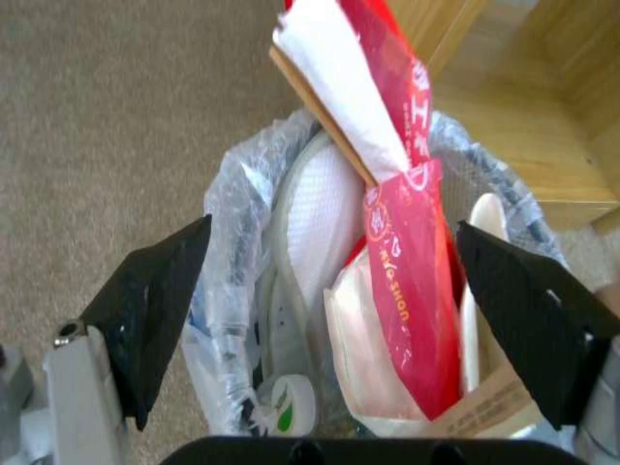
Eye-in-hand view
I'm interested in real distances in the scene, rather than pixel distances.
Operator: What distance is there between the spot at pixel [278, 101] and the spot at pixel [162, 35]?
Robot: The distance is about 20.2 centimetres.
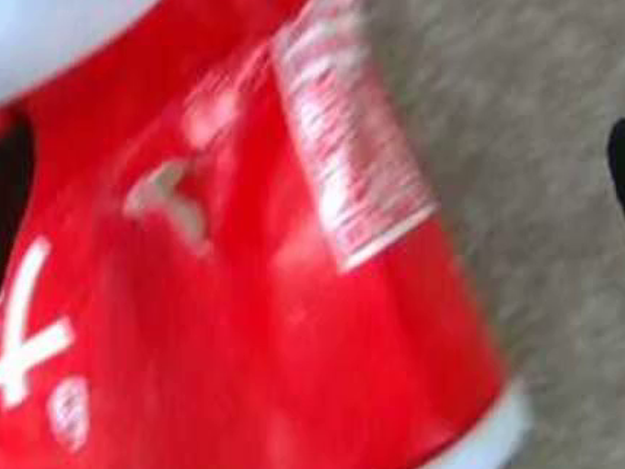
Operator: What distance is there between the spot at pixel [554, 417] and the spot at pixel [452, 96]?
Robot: The distance is about 9.2 centimetres.
